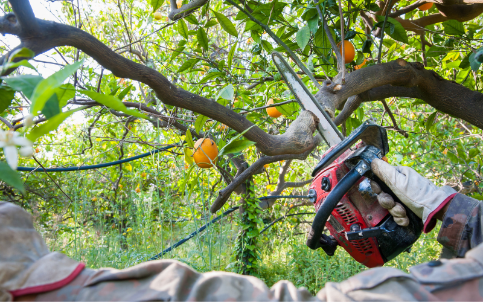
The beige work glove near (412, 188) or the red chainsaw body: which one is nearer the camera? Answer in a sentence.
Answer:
From the camera's viewpoint, the closer of the beige work glove near (412, 188) and the red chainsaw body is the beige work glove.
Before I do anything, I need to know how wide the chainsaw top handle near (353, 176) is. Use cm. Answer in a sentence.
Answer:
The real width of the chainsaw top handle near (353, 176) is roughly 10.3 centimetres.
